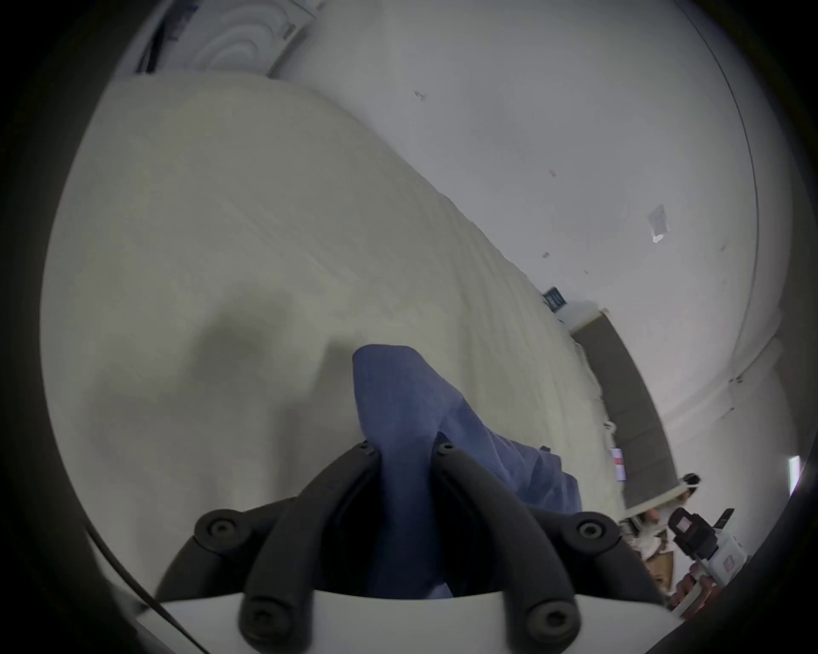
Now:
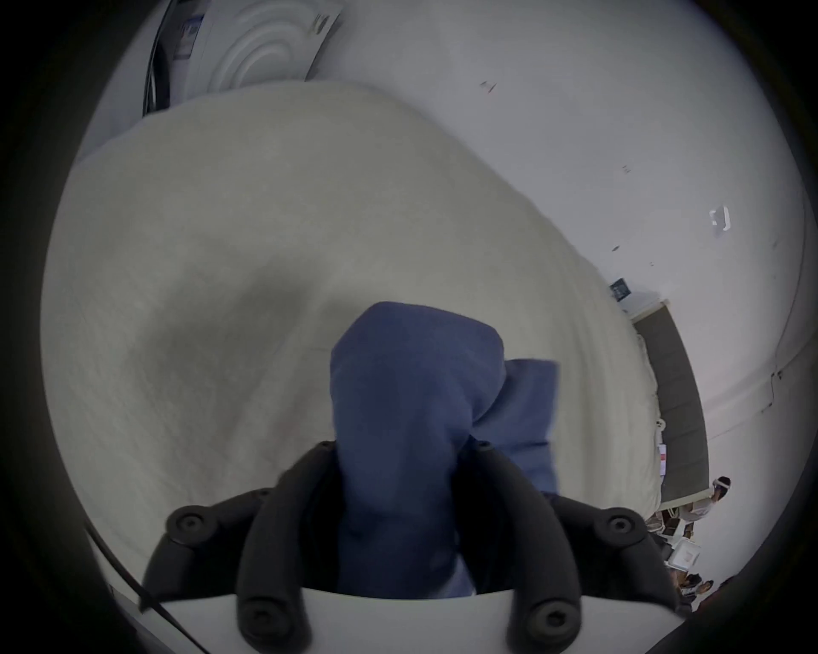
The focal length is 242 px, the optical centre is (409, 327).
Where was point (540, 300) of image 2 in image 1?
[408, 232]
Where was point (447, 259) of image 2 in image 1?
[294, 169]
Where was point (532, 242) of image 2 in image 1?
[426, 210]
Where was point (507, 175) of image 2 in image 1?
[431, 181]
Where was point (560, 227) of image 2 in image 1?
[485, 233]
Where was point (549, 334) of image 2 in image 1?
[410, 254]
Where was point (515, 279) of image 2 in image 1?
[376, 207]
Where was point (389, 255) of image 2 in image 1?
[240, 154]
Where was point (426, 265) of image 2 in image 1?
[268, 165]
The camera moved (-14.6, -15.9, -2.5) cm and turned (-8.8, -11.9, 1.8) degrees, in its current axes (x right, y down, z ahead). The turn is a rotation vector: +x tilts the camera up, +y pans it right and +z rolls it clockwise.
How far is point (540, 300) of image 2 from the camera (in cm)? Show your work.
In image 1: (408, 232)
Lens distortion: too large to triangulate
Estimated depth: about 35.2 cm
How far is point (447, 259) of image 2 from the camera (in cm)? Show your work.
In image 1: (294, 169)
Lens distortion: too large to triangulate
Estimated depth: about 26.0 cm
